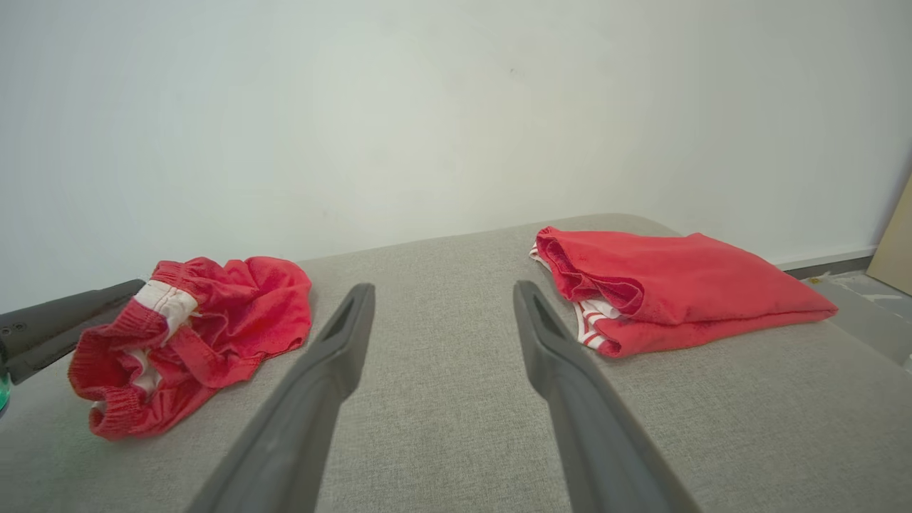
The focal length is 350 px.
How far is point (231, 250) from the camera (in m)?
0.669
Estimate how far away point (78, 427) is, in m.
0.230
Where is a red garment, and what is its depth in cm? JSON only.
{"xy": [214, 318], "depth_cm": 26.9}
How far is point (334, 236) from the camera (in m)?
0.676
